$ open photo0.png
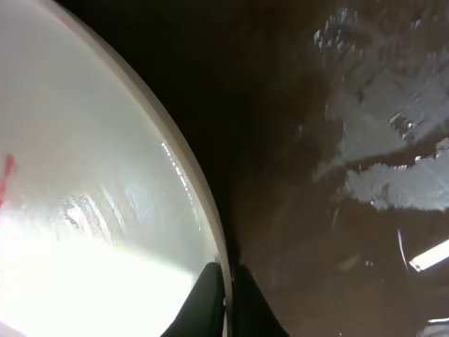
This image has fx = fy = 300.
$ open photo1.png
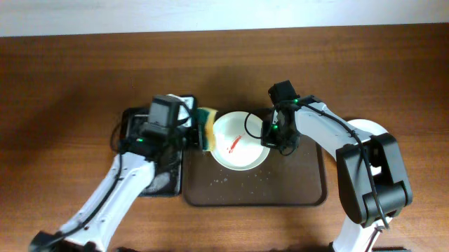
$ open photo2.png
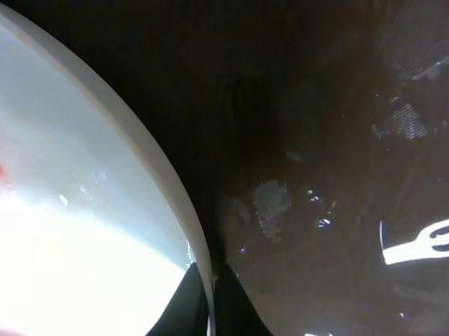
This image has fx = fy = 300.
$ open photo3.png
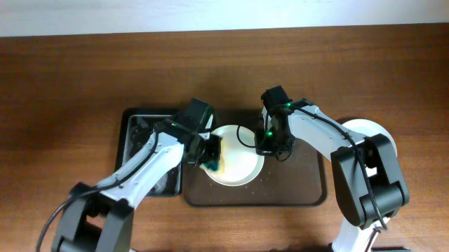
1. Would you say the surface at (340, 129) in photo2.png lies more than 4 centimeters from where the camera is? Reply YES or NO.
YES
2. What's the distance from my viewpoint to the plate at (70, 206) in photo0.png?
Close to 10.7 centimeters.
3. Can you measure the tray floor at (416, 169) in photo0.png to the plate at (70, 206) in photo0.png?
Roughly 10.7 centimeters in a straight line.
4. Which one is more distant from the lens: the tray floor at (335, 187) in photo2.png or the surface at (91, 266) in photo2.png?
Farther: the surface at (91, 266) in photo2.png
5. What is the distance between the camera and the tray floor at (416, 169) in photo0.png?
7.4 centimeters.
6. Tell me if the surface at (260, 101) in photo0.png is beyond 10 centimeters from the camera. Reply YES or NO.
NO
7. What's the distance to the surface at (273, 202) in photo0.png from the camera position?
That's 8.8 centimeters.
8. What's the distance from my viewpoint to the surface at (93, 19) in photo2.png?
About 7.2 centimeters.
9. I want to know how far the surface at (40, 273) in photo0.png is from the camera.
Estimated at 12.8 centimeters.
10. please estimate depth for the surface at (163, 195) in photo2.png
Close to 9.2 centimeters.
